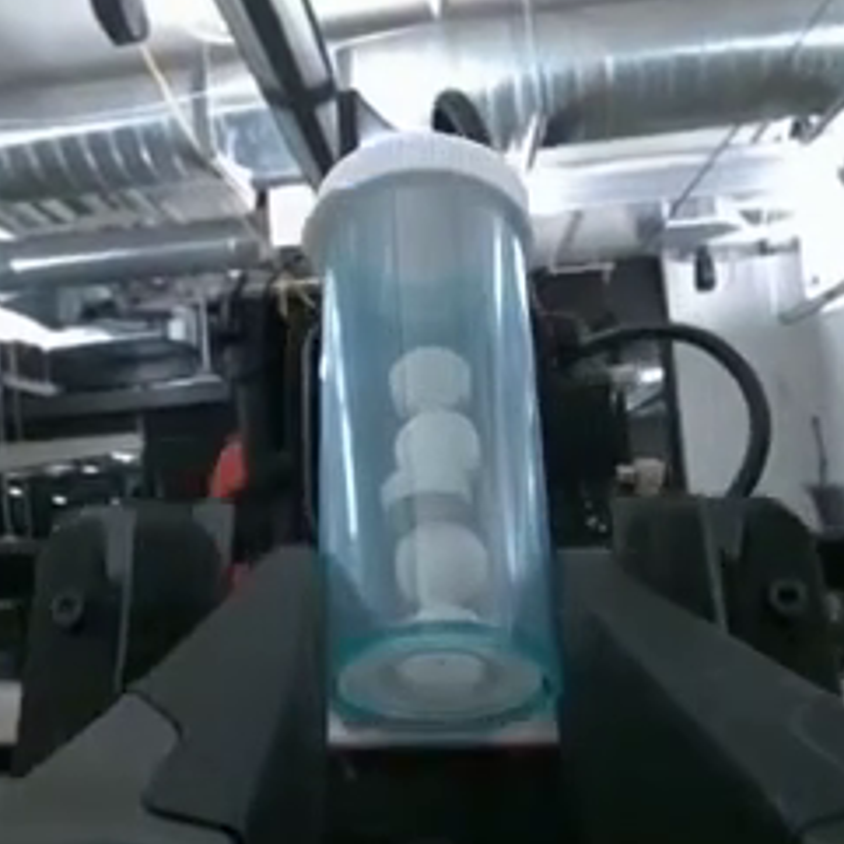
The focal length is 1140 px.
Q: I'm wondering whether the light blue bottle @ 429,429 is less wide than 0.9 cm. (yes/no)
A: no
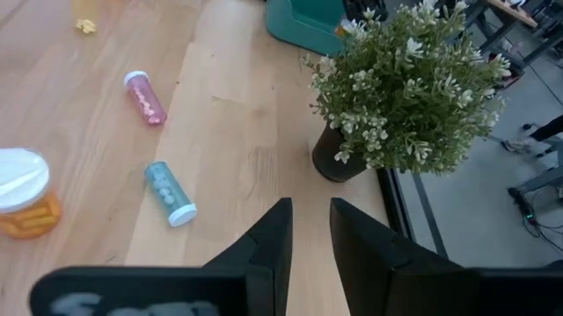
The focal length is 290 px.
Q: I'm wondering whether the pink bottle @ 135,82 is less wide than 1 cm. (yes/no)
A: no
